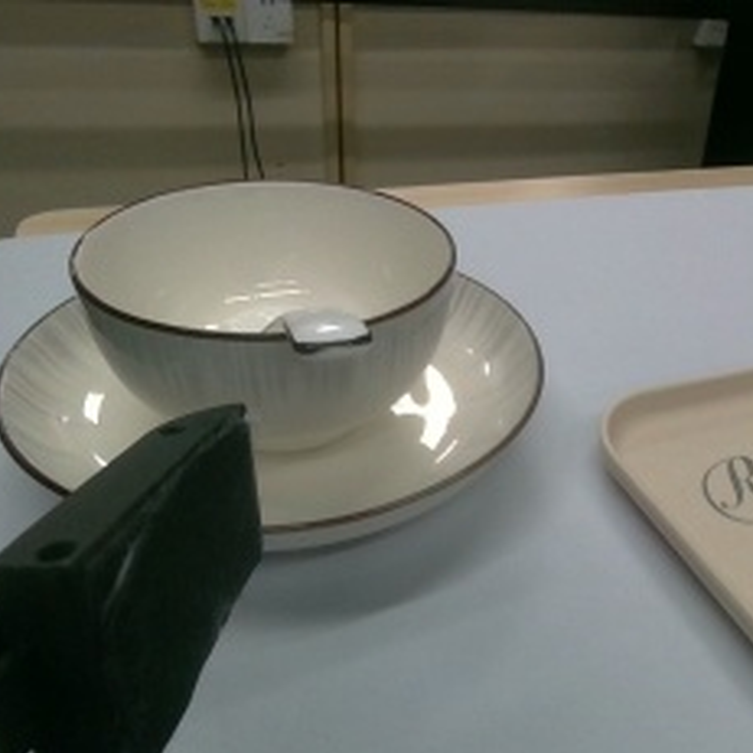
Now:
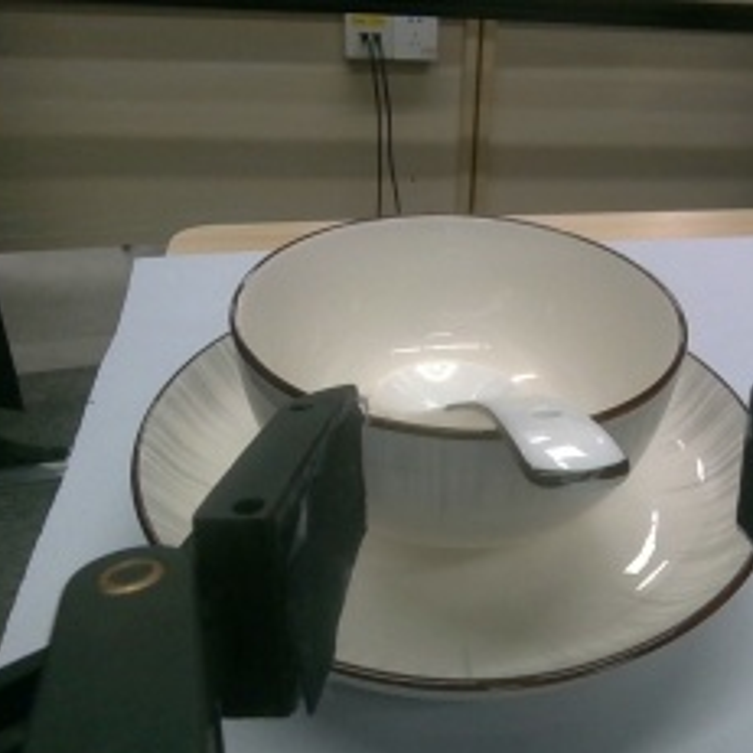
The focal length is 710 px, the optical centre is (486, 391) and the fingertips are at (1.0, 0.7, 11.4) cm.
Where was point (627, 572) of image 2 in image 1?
[428, 450]
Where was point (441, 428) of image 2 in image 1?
[245, 334]
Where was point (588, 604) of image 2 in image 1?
[399, 479]
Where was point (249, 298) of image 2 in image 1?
[89, 250]
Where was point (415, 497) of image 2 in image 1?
[234, 393]
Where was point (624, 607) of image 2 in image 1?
[424, 475]
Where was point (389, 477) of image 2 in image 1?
[211, 378]
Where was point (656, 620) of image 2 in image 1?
[445, 473]
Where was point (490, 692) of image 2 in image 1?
[301, 527]
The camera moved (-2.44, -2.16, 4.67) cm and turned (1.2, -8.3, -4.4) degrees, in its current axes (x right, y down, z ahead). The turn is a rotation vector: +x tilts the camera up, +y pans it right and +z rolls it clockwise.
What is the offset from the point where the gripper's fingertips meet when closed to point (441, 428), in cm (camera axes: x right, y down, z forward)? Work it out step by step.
In image 1: (245, 334)
Lens distortion: small
Corrected for the turn = (245, 334) rotated by (-1.2, 8.3, 4.4) degrees = (360, 337)
Disparity in y = 337 - 428 = -91 px
Pixels from centre = 337 - 391 = -54 px
Depth = (focal length * move down - pixels from centre * move ahead) / disparity = (710 * (-2.16) - (-54) * 4.67) / (-91) = (-1533.6 - (-252.18)) / (-91) = -1281.42 / (-91) = 14.1 cm
Right of the camera = (x - centre x) * depth / focal length = (441 - 486) * 14.1 / 710 = -0.9 cm
Down from the camera = (y - centre y) * depth / focal length = (428 - 391) * 14.1 / 710 = 0.7 cm
Offset = (right, down, depth) - fingertips = (-0.9, 0.7, 14.1) - (1.0, 0.7, 11.4) = (-1.9, 0.0, 2.7) cm
Is that point where the fingertips would close? no
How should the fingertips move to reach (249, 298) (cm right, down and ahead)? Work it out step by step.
In image 1: (89, 250)
Lens distortion: small
Corrected for the turn = (89, 250) rotated by (-1.2, 8.3, 4.4) degrees = (226, 250)
Disparity in y = 250 - 298 = -48 px
Pixels from centre = 250 - 391 = -141 px
Depth = (focal length * move down - pixels from centre * move ahead) / disparity = (710 * (-2.16) - (-141) * 4.67) / (-48) = (-1533.6 - (-658.47)) / (-48) = -875.13 / (-48) = 18.2 cm
Right of the camera = (x - centre x) * depth / focal length = (249 - 486) * 18.2 / 710 = -6.1 cm
Down from the camera = (y - centre y) * depth / focal length = (298 - 391) * 18.2 / 710 = -2.4 cm
Offset = (right, down, depth) - fingertips = (-6.1, -2.4, 18.2) - (1.0, 0.7, 11.4) = (-7.1, -3.1, 6.8) cm
Is that point where the fingertips would close? no
